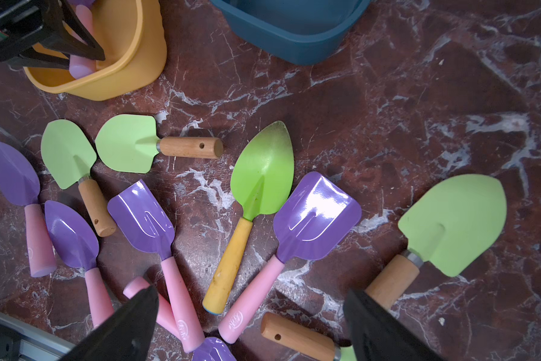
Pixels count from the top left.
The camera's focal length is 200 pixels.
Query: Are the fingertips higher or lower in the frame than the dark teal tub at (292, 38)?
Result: Lower
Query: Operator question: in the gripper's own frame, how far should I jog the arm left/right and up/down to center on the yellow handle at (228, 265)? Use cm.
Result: 2.5 cm left, 9.3 cm down
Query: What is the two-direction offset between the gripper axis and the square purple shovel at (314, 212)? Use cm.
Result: 6.9 cm right, 3.9 cm down
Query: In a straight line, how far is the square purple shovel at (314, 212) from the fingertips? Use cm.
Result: Around 14.6 cm
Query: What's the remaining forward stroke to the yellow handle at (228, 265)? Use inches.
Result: Around 4.1 in
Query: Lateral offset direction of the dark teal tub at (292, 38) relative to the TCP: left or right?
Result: Right
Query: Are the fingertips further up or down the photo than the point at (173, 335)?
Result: Up
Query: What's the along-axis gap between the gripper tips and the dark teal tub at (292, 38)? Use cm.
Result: Around 14.8 cm
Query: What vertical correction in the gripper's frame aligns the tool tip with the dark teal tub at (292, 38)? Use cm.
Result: 11.3 cm up
